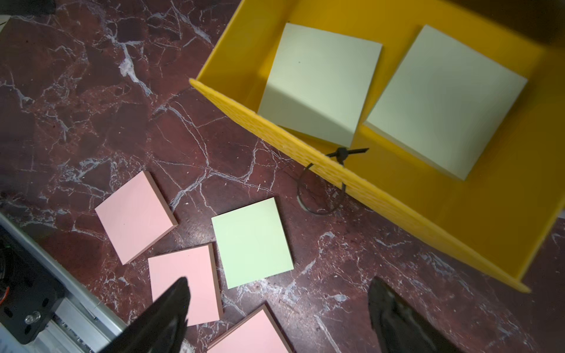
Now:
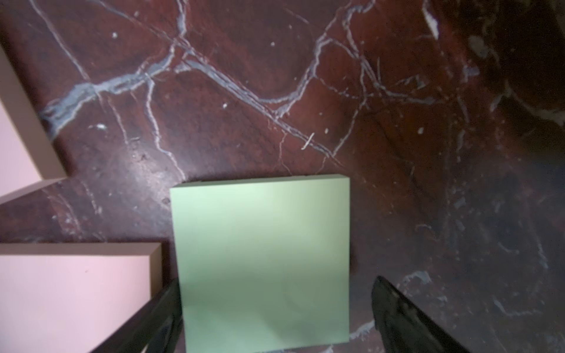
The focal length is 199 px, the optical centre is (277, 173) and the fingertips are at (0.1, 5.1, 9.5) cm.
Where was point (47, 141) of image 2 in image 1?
[171, 212]
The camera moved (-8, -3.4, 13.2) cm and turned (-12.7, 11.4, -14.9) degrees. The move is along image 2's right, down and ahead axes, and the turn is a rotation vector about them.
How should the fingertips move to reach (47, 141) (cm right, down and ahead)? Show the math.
In image 1: (171, 212)
Lens distortion: small, but non-square pixels can throw off triangulation
Estimated depth ≈ 8.4 cm
Right of the camera = (x - centre x) * depth / focal length = (47 - 277) * 8.4 / 199 = -9.7 cm
Down from the camera = (y - centre y) * depth / focal length = (141 - 173) * 8.4 / 199 = -1.4 cm
From the fingertips = (right, down, depth) - fingertips = (-9.7, -1.4, 8.4) - (0.1, 5.1, 9.5) = (-9.8, -6.5, -1.1) cm
Is that point where the fingertips would close? no
